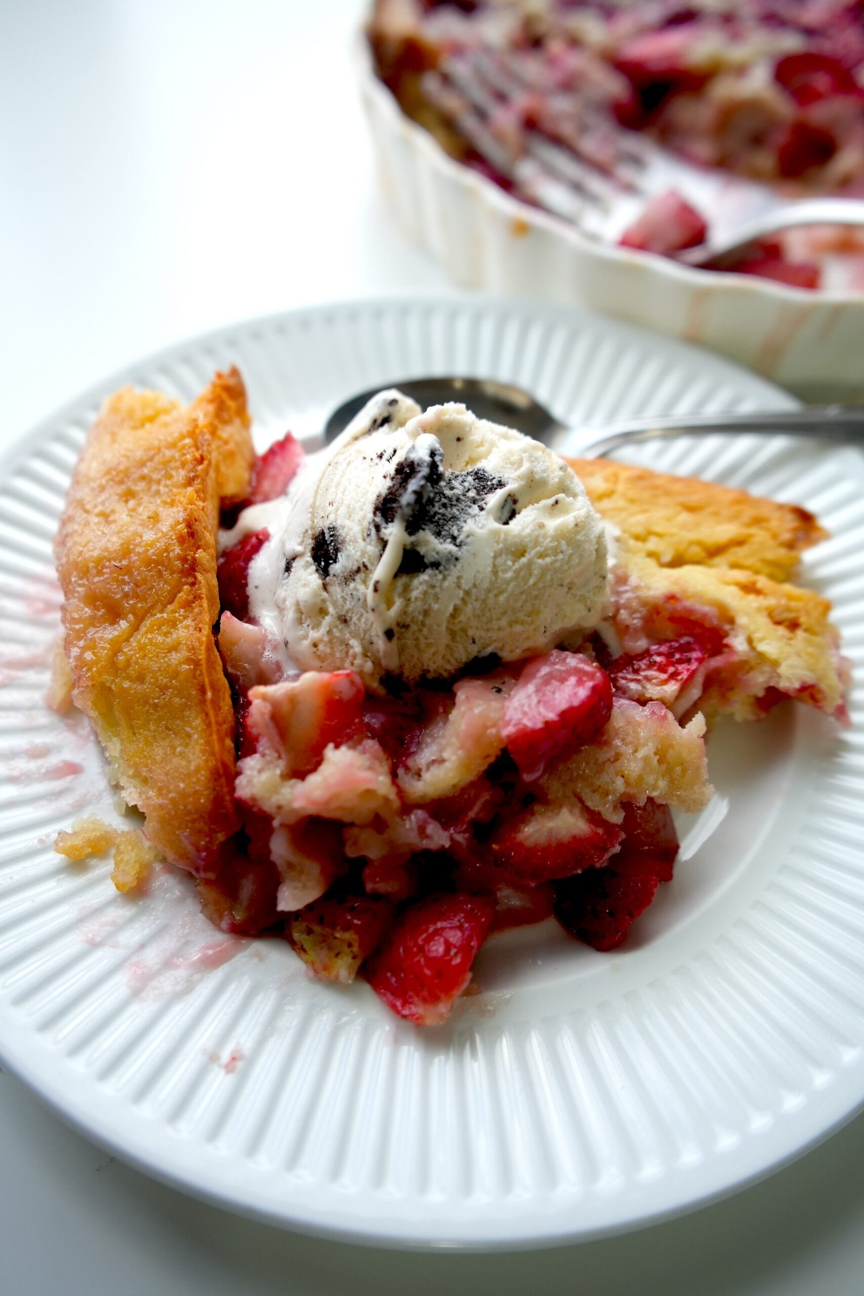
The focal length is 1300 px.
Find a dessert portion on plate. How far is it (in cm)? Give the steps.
Position in the image: (420, 669)
Edges: (63, 623), (841, 714)
Apparent size = sqrt((841 - 63)^2 + (714 - 623)^2) = 783 px
Actual size: about 14.6 cm
Distance from the camera = focal length * actual size / apparent size = 1300 * 14.6 / 783 = 24.2 cm
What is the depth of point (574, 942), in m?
0.243
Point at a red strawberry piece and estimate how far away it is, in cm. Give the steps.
Position in the image: (621, 880)
Edges: (576, 936), (670, 813)
Apparent size = sqrt((670 - 576)^2 + (936 - 813)^2) = 155 px
Actual size: about 2.9 cm
Distance from the camera = focal length * actual size / apparent size = 1300 * 2.9 / 155 = 24.3 cm
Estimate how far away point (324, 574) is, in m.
0.247
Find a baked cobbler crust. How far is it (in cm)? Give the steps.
Position in the image: (157, 603)
Edges: (149, 393), (169, 859)
Apparent size = sqrt((169 - 149)^2 + (859 - 393)^2) = 466 px
Actual size: about 8.8 cm
Distance from the camera = focal length * actual size / apparent size = 1300 * 8.8 / 466 = 24.5 cm
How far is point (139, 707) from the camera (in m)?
0.240
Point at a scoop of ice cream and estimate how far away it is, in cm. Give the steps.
Position in the image: (429, 547)
Edges: (250, 573), (602, 526)
Apparent size = sqrt((602 - 250)^2 + (573 - 526)^2) = 355 px
Actual size: about 6.6 cm
Distance from the camera = focal length * actual size / apparent size = 1300 * 6.6 / 355 = 24.2 cm
